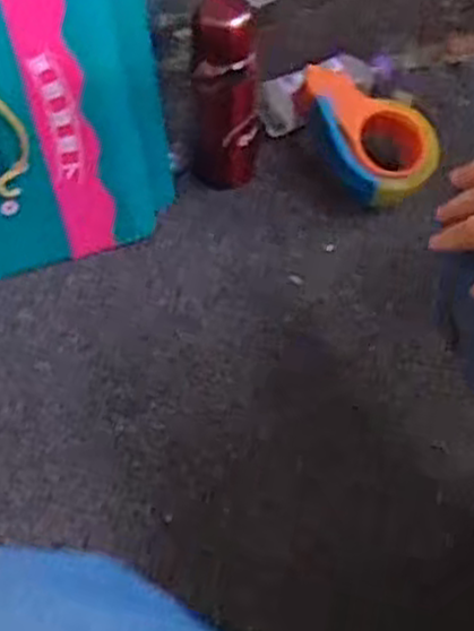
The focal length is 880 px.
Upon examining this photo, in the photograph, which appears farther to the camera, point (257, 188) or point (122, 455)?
point (257, 188)

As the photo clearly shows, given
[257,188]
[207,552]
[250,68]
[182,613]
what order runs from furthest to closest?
[257,188], [250,68], [207,552], [182,613]

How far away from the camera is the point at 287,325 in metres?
0.90

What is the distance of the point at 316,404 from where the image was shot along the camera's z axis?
2.795 feet

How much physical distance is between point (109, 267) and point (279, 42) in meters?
0.34

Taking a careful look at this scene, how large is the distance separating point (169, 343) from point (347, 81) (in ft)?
1.23

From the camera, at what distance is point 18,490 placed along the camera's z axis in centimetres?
80.8

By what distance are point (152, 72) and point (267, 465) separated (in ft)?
1.32

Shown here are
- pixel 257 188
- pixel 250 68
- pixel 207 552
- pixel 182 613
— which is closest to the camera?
pixel 182 613

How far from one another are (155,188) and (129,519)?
1.149ft

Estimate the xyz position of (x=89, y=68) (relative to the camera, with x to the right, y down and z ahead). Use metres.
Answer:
(-0.143, -0.239, 0.832)

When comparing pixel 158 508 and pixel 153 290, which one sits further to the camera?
pixel 153 290

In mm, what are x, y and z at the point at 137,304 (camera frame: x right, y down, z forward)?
(-104, -12, 925)

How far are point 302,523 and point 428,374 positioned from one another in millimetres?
186

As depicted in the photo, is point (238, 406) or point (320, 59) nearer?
point (238, 406)

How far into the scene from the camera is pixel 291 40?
1016 mm

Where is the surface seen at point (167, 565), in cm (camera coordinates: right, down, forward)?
(-5.9, 21.1, 78.8)

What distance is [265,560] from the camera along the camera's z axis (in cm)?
78.6

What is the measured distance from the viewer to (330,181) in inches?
40.06

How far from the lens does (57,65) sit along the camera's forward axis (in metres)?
0.81

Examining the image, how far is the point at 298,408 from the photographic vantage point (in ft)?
2.79

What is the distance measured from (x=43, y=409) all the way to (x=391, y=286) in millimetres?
370

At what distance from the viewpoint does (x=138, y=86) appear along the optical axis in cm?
87.4
